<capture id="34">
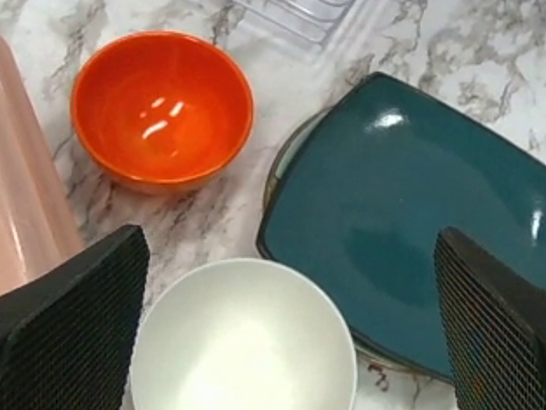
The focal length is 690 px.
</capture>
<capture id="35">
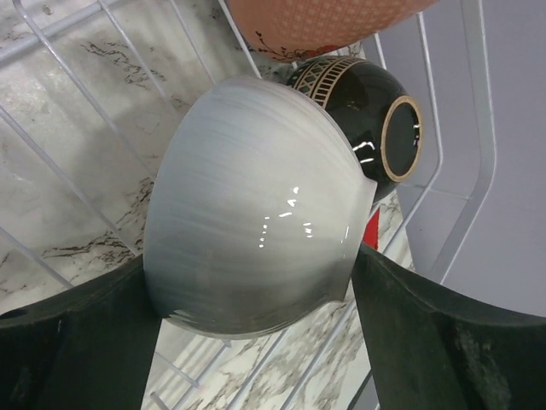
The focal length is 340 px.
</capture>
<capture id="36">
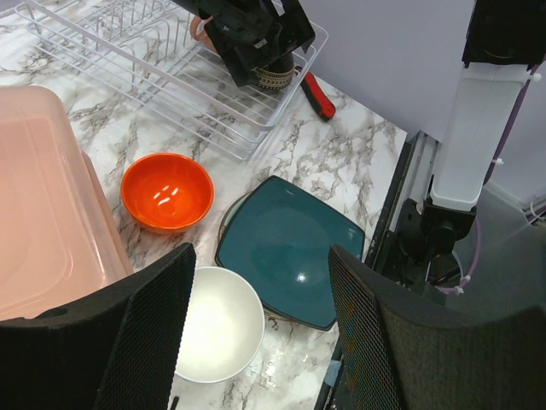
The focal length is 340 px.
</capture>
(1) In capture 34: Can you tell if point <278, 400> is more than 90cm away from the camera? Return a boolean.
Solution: false
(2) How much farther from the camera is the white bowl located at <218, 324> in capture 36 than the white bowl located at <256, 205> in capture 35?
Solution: 30.0cm
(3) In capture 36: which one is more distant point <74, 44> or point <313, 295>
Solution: point <74, 44>
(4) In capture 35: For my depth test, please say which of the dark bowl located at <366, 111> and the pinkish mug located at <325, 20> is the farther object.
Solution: the dark bowl
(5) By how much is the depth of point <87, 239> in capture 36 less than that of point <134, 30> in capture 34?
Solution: 30.7cm
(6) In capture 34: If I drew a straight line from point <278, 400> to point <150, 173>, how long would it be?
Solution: 15.8cm
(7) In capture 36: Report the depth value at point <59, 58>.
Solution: 53.3cm
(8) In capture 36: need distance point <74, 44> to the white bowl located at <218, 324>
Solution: 52.1cm
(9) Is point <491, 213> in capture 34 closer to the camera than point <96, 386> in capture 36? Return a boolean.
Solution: false
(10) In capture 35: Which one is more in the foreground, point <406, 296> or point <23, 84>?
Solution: point <406, 296>
